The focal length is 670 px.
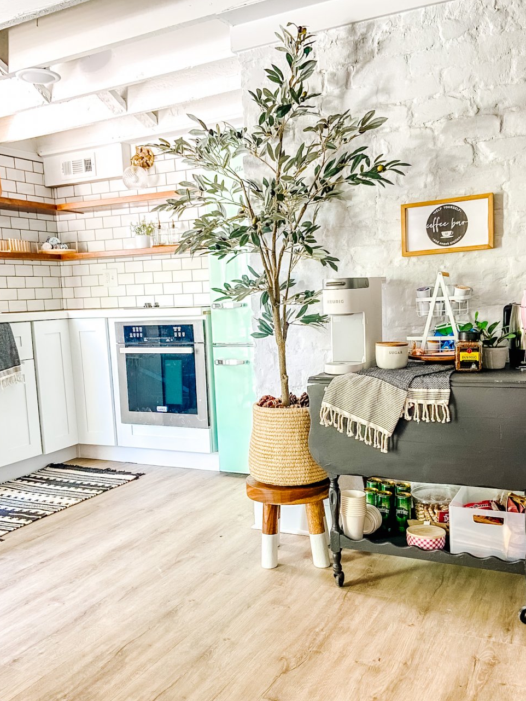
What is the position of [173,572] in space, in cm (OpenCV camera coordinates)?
(-36, 90, 267)

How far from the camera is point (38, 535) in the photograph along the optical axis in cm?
319

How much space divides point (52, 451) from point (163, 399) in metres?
0.86

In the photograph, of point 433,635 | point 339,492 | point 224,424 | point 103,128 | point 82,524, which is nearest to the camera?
point 433,635

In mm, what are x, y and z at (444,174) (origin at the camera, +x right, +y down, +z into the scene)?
(730, -708, 2712)

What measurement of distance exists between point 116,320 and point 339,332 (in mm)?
2185

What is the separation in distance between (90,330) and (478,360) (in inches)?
115

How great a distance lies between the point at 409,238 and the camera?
2.78 meters

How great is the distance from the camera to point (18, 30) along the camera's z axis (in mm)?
3399

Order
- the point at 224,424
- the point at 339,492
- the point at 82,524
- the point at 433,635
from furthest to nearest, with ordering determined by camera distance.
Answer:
the point at 224,424 → the point at 82,524 → the point at 339,492 → the point at 433,635

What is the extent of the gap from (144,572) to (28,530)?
892 mm

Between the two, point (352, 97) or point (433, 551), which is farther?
point (352, 97)

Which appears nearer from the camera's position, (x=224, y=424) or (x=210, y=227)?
(x=210, y=227)

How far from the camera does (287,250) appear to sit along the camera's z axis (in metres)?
2.98

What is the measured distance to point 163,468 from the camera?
4306 millimetres

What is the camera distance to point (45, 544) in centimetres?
305

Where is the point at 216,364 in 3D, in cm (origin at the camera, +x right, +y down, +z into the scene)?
(-28, 9, 400)

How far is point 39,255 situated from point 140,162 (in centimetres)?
108

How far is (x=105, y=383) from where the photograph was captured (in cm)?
447

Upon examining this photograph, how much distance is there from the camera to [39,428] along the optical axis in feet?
14.1

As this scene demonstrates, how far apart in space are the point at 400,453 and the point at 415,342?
21.8 inches

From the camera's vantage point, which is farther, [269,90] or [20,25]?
[20,25]

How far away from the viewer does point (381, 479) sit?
8.78ft
